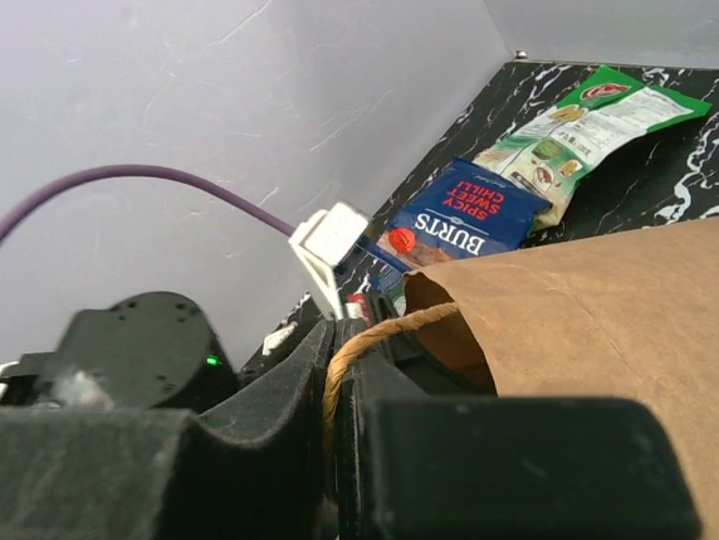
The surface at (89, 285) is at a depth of 654mm.
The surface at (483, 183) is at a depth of 572mm.
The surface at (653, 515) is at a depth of 30mm.
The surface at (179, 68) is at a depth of 611mm.
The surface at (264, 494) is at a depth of 54mm.
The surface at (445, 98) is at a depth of 817mm.
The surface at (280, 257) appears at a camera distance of 775mm.
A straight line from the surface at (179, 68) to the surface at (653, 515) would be 683mm long.
